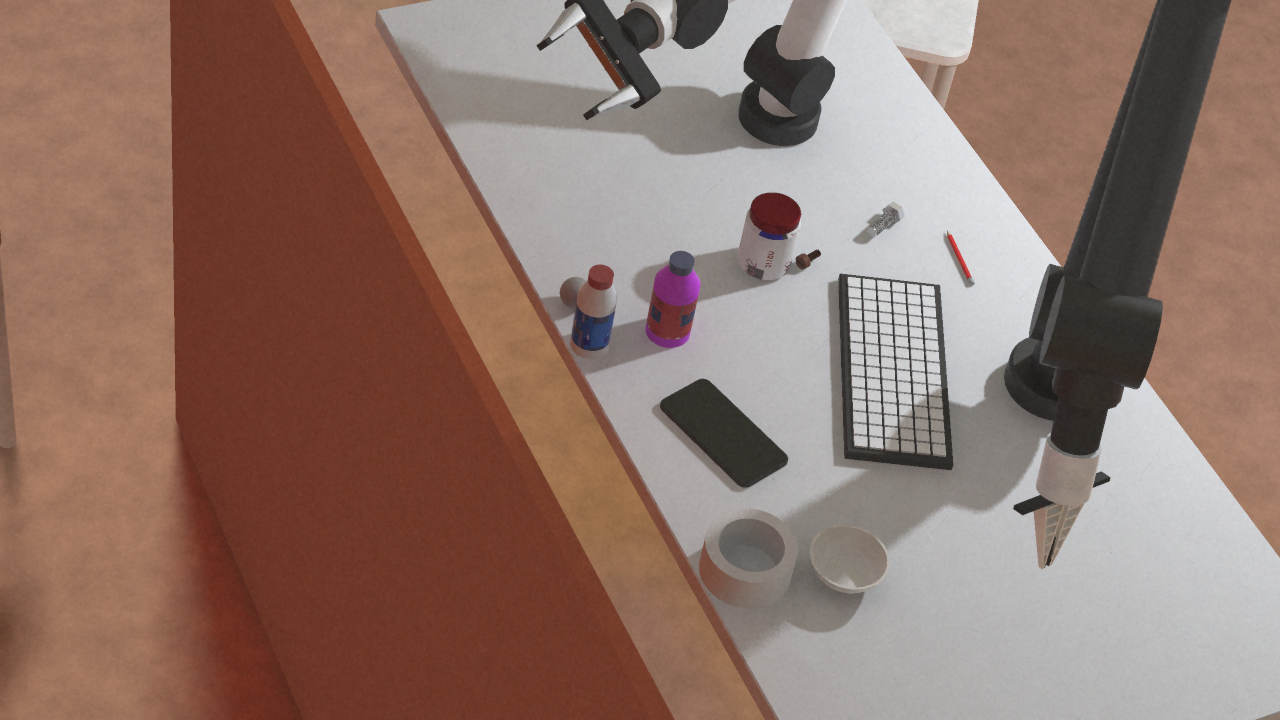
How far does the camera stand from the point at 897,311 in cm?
308.0

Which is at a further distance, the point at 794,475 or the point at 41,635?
the point at 41,635

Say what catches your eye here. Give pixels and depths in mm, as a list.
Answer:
- keyboard [894,372]: 3008 mm
- bolt [806,259]: 3120 mm

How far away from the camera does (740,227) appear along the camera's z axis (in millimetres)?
3170

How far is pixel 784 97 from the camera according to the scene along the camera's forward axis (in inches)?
126.78

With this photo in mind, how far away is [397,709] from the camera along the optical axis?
9.793 feet

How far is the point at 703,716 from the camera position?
3.578 metres

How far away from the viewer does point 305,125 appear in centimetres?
275.6

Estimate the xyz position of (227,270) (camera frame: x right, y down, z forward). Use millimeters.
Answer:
(-549, -119, 3270)

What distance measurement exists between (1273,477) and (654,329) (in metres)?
1.486

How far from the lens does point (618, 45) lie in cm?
293.8

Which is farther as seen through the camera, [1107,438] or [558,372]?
[558,372]

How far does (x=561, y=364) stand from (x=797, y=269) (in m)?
0.945

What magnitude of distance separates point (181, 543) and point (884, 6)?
1.421 meters

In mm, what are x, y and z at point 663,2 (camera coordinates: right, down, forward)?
(29, -434, 2978)

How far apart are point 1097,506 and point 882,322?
356 millimetres

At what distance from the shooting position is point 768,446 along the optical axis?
2.911 metres

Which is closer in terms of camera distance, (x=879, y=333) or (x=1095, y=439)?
(x=1095, y=439)
